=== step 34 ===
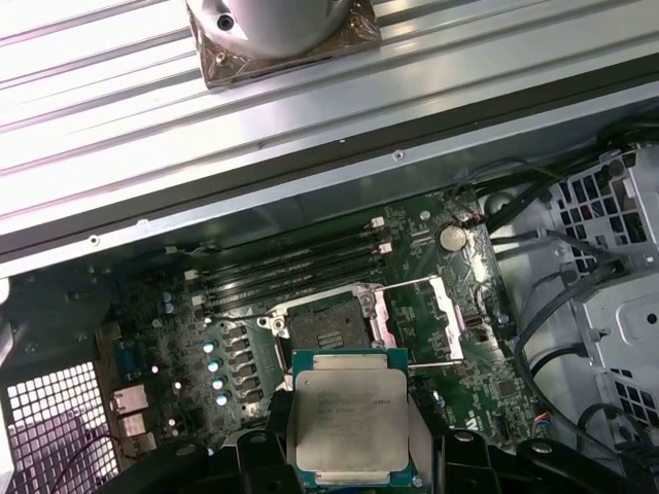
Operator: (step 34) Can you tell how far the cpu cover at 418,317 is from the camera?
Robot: Approximately 31.9 cm.
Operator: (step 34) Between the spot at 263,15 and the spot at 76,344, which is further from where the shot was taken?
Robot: The more distant is the spot at 263,15.
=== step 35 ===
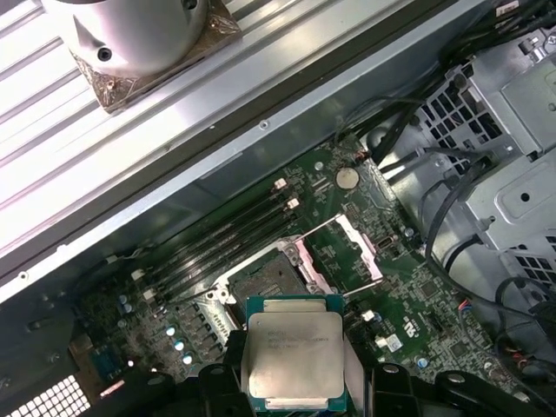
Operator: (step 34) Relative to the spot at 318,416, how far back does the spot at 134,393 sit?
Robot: I'd say 13.5 cm.
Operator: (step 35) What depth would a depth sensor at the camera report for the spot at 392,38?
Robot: 16.9 cm, roughly.
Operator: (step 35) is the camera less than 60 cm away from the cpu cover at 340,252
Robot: Yes.
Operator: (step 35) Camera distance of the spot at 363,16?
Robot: I'd say 34.2 cm.
